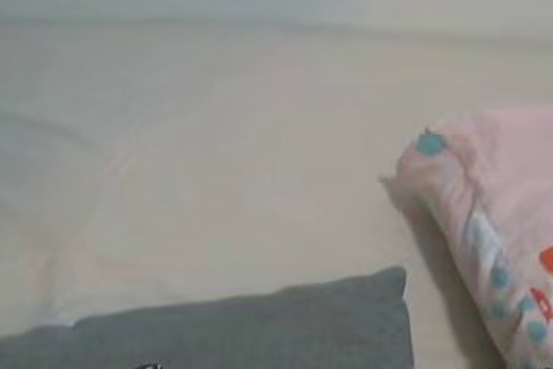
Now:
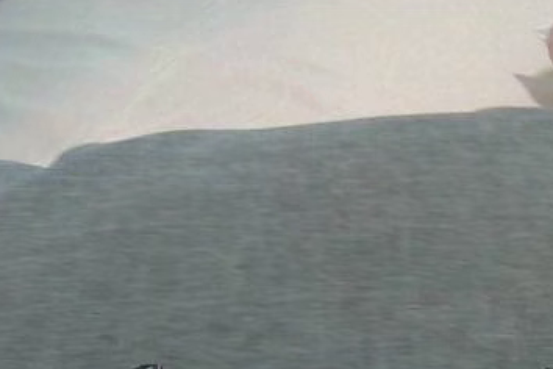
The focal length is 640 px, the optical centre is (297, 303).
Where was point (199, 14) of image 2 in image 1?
[134, 94]
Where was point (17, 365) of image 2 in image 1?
out of view
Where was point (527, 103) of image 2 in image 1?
[385, 201]
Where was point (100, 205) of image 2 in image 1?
out of view
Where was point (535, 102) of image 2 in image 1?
[390, 200]
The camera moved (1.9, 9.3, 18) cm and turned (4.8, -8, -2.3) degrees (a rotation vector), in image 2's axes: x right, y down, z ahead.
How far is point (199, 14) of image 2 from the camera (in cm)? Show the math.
Match in image 1: (134, 94)
Lens distortion: small
Corrected for the turn = (134, 94) rotated by (-4.8, 8, 2.3) degrees = (236, 152)
Parallax in y = 152 - 14 = 138 px
Pixels from centre = 152 - 303 = -151 px
Depth = (focal length · move down - pixels from centre · move ahead) / parallax = (640 · 9.3 - (-151) · 18) / 138 = (5952 - (-2718)) / 138 = 8670 / 138 = 62.8 cm
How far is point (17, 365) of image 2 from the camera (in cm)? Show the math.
Match in image 1: out of view, so can't triangulate
Depth ≈ 12.5 cm
